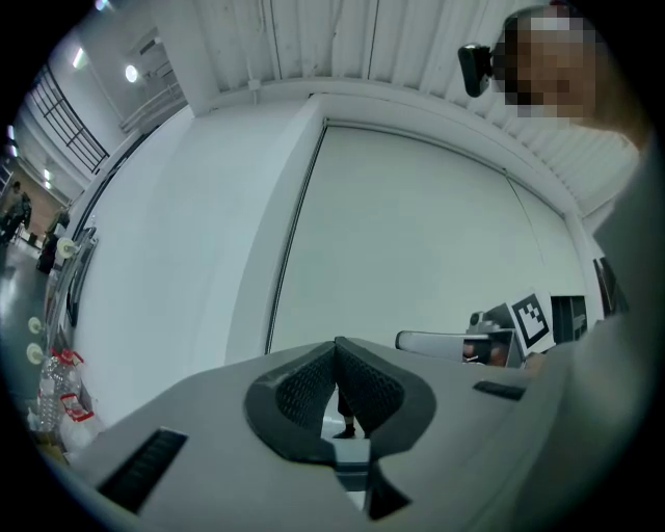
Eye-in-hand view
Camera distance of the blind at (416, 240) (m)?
0.581
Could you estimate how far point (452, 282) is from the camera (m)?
0.521
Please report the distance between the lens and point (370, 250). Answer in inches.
22.3
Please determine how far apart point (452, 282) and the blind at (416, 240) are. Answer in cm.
21.9
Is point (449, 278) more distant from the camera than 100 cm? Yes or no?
no
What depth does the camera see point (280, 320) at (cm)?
48.9
